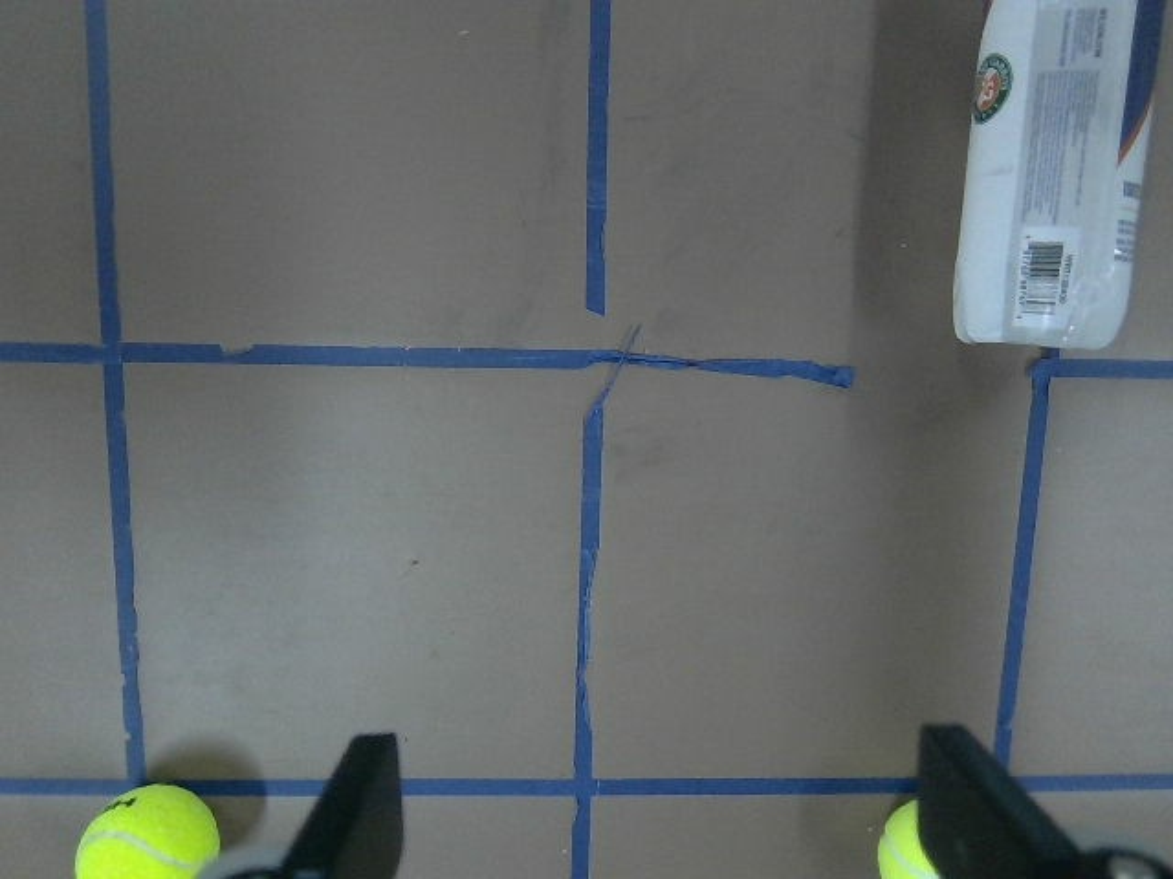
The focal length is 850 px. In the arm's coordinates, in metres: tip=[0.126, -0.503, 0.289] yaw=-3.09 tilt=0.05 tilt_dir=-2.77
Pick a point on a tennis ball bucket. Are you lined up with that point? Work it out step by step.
Tennis ball bucket: pixel (1056, 173)
Spot straight below the gripper: (592, 504)
Offset right in the image ≈ 0.203 m
Offset up in the image ≈ 0.151 m
Image right, in the arm's axes = (cos(yaw), sin(yaw)) = (cos(-3.09), sin(-3.09)) = (-0.999, -0.052)
Image up, in the arm's axes = (-sin(yaw), cos(yaw)) = (0.052, -0.999)
Move = offset right × image right + offset up × image up = 0.203 × (-0.999, -0.052) + 0.151 × (0.052, -0.999) = (-0.195, -0.161) m
Goal = tip + move = (0.126, -0.503) + (-0.195, -0.161) = (-0.069, -0.664) m
Distance to move = √((-0.195)² + (-0.161)²) = 0.253 m
Lined up (within 0.02 m)? 0.253 ≥ 0.02, so no
